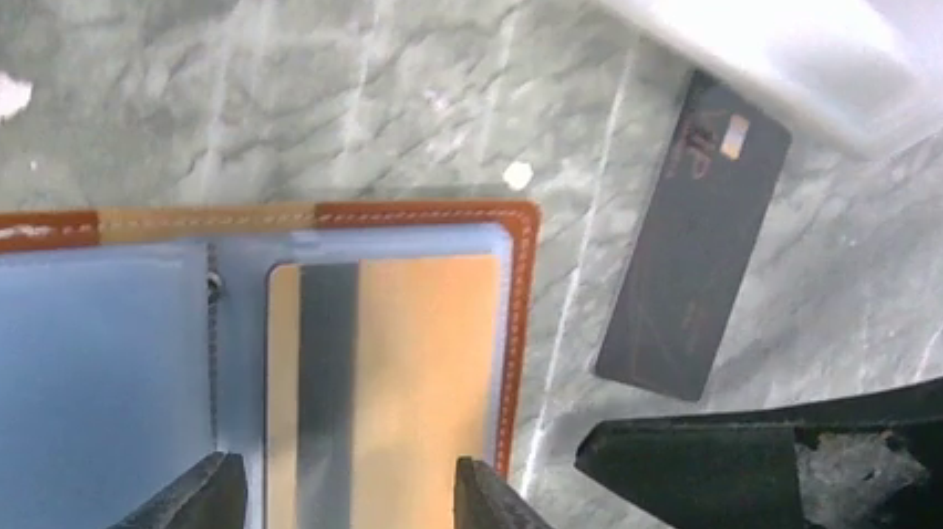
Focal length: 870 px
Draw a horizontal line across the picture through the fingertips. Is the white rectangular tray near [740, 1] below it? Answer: No
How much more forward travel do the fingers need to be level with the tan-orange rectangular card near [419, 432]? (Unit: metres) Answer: Approximately 0.031 m
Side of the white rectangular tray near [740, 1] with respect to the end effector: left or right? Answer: Right
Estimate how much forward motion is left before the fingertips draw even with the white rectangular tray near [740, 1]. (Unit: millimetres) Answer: Approximately 85 mm
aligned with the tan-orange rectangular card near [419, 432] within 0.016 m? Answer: No
